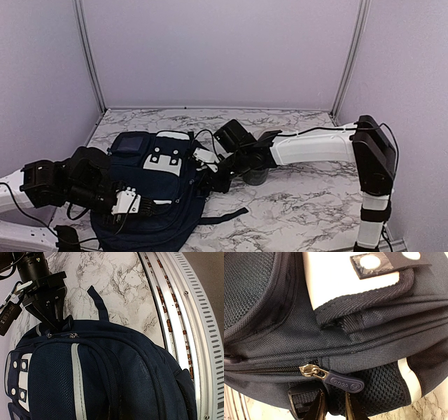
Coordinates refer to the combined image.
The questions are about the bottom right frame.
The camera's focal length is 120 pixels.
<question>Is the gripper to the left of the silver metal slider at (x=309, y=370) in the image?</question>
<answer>No</answer>
